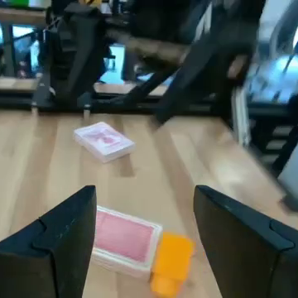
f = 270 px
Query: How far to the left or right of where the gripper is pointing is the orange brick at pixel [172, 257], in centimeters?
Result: 3.6 cm to the right to line up with the orange brick at pixel [172, 257].
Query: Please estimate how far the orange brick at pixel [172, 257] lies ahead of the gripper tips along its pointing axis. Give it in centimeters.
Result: 11.4 cm from the fingertips.
